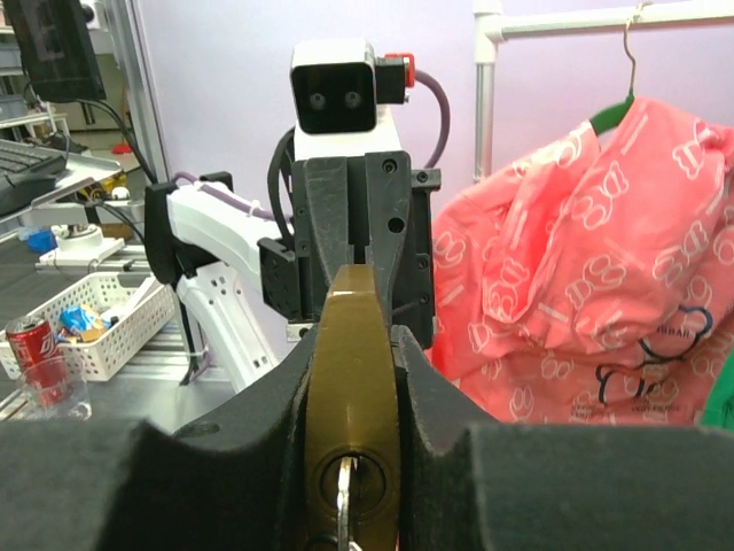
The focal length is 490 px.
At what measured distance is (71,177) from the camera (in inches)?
25.73

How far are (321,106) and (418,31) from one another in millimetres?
469

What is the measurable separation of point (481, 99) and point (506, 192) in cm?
13.0

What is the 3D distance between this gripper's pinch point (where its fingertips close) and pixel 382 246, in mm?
76

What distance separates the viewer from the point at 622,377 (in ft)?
1.922

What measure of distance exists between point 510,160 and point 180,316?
0.591 metres

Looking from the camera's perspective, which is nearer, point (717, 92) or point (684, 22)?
point (684, 22)

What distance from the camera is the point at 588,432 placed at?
0.033 metres

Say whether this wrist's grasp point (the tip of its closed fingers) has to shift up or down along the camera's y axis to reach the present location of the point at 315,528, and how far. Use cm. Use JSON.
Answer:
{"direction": "down", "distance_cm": 2.6}

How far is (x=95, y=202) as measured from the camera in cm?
77.1

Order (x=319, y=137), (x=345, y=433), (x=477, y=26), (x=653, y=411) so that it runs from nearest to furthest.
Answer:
(x=345, y=433), (x=319, y=137), (x=477, y=26), (x=653, y=411)

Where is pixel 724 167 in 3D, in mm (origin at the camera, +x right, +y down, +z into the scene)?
(349, -106, 466)

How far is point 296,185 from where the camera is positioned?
0.247 m

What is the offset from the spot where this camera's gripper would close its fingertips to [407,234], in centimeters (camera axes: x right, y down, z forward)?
(2.0, -3.8, 8.3)

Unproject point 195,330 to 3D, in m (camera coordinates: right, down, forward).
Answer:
(-0.295, 0.094, 0.861)

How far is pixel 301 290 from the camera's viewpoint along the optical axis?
259 mm

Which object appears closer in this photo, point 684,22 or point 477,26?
point 684,22

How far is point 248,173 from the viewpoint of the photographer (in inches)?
29.47

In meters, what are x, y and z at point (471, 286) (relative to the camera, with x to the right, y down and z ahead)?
(0.111, 0.011, 0.521)

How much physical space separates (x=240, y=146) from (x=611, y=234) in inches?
20.49

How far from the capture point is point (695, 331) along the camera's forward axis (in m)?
0.531

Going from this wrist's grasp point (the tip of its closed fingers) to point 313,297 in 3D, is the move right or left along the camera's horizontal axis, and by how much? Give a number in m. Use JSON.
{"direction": "left", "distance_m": 0.024}

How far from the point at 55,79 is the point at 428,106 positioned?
1.635 ft

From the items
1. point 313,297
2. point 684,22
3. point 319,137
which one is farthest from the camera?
point 684,22

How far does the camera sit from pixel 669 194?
46.2 cm

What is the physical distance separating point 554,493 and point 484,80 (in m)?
0.564

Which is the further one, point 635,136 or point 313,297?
point 635,136
